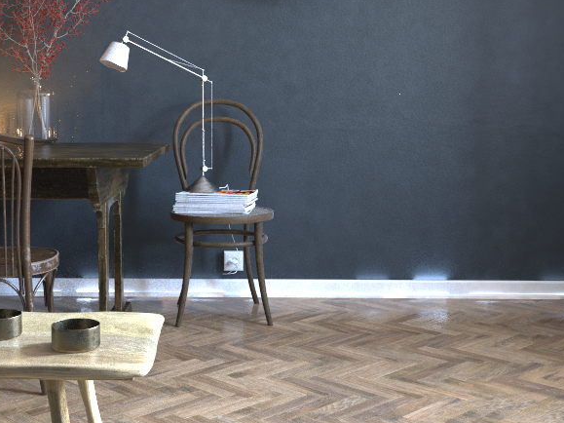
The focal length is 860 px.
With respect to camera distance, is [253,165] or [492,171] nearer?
[253,165]

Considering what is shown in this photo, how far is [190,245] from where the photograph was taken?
3484mm

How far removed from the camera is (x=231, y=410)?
2.57m

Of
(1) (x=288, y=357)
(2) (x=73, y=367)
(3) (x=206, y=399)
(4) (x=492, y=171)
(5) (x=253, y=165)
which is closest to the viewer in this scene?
(2) (x=73, y=367)

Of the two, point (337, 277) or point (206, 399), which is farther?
point (337, 277)

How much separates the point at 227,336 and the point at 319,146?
1.09 m

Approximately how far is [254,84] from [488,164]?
114 cm

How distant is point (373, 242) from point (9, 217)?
1.71m

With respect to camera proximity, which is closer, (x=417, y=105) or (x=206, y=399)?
(x=206, y=399)

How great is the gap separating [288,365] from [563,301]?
5.36 ft

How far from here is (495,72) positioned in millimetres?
4015

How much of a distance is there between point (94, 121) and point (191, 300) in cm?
94

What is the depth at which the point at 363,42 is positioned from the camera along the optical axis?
3970 mm

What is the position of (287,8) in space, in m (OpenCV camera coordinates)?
(0.03, -0.93, 3.93)

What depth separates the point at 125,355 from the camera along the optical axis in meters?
1.23

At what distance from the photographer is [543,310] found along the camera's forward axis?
389cm

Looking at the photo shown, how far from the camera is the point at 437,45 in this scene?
13.1 feet

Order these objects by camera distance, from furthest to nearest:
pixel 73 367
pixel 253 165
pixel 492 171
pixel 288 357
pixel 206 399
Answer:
pixel 492 171 > pixel 253 165 > pixel 288 357 > pixel 206 399 > pixel 73 367

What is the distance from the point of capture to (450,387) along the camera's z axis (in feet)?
9.28

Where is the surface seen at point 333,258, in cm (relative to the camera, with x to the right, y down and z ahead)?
(24, 22, 409)

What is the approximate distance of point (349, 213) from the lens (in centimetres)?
407

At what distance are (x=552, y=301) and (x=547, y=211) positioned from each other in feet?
1.34

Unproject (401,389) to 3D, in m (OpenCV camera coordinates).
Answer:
(0.37, 0.56, 2.80)
